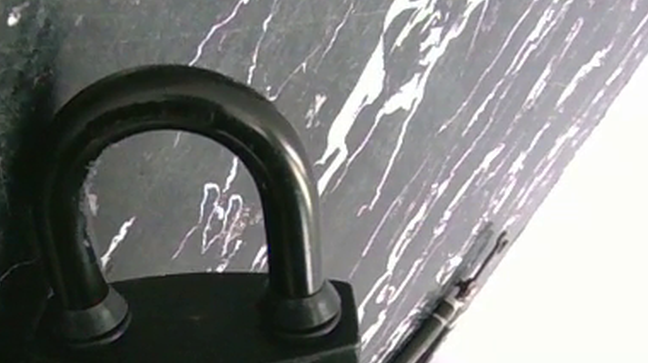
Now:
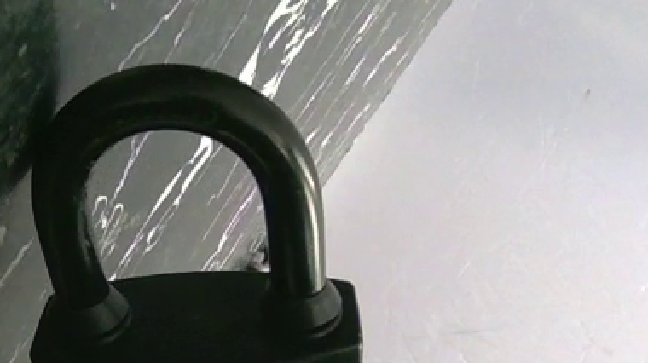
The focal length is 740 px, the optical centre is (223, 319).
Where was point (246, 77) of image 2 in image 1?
[373, 75]
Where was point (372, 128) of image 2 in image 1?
[587, 156]
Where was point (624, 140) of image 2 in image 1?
out of view
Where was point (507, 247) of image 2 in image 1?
out of view
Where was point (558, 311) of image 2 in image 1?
out of view
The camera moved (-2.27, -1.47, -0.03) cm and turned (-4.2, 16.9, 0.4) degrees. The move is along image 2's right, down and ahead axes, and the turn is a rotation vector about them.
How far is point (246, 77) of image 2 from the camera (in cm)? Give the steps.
In image 1: (373, 75)
Lens distortion: small
With the camera's turn undone = (373, 75) rotated by (4.2, -16.9, -0.4) degrees = (152, 17)
Parallax in x = 152 - 246 = -94 px
Pixels from centre = 152 - 223 = -71 px
Depth = (focal length * move right - pixels from centre * move ahead) / parallax = (740 * (-2.27) - (-71) * (-0.03)) / (-94) = (-1679.8 - 2.13) / (-94) = -1681.93 / (-94) = 17.9 cm
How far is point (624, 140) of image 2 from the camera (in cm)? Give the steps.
In image 1: out of view, so can't triangulate
Depth by eye: about 67.2 cm
